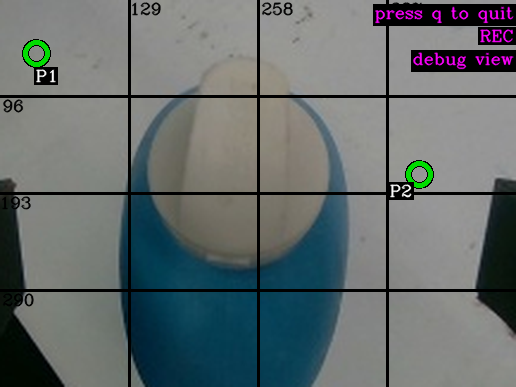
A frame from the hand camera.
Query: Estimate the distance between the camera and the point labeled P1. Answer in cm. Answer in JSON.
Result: {"value_cm": 30.5}
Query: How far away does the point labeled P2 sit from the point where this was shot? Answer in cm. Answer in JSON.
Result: {"value_cm": 28.8}
